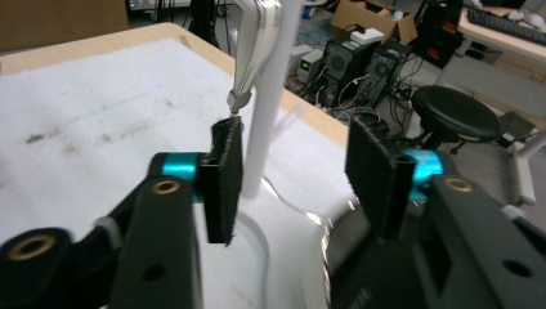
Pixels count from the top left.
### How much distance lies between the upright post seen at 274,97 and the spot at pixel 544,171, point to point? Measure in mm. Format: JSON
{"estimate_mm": 1985}

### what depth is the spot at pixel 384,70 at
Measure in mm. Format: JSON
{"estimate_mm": 1533}

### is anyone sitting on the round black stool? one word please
no

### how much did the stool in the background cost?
i can't tell what the stool cost from a photo.

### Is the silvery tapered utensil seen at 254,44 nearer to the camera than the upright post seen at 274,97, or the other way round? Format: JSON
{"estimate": "silvery tapered utensil"}

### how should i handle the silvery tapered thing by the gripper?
grip it gently and move it slowly so it doesn't knock into the pale post beside it.

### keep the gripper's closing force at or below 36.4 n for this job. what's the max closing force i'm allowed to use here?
the closing force is capped at 36.4 n.

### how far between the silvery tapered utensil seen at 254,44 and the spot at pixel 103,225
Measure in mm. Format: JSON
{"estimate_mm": 135}

